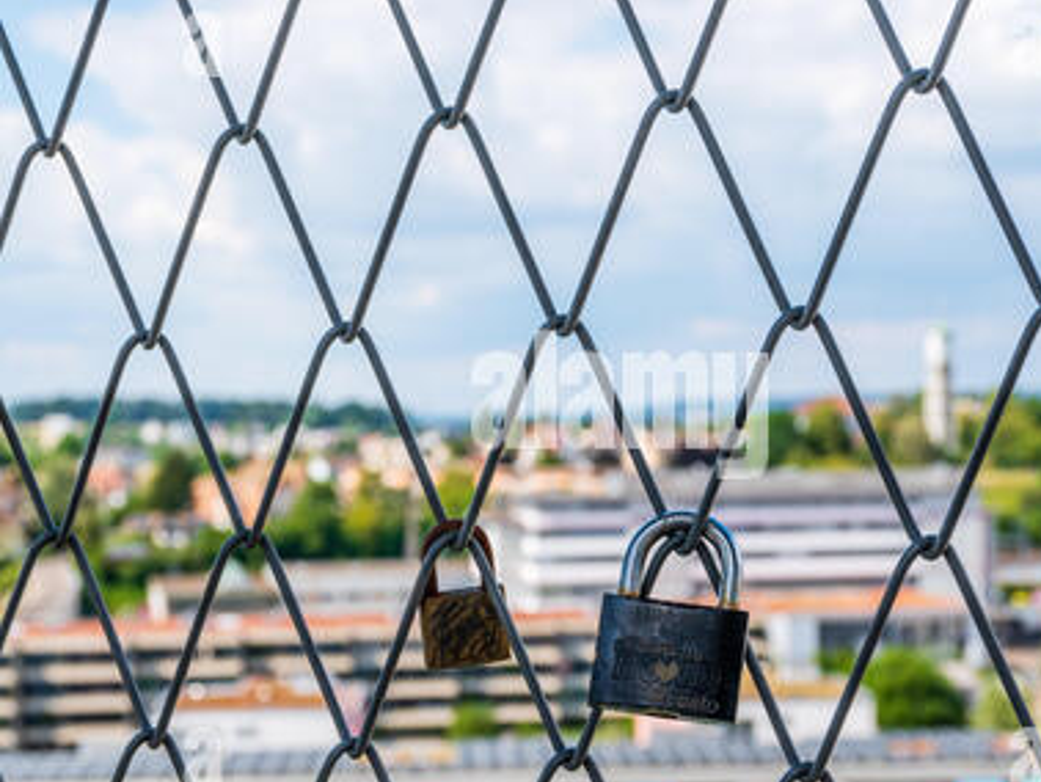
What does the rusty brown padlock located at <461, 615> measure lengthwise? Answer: 52 mm.
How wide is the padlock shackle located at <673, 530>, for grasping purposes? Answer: 38 mm.
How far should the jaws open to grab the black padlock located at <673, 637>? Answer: 50 mm.
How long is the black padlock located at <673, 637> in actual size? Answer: 70 mm.
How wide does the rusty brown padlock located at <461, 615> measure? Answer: 27 mm.
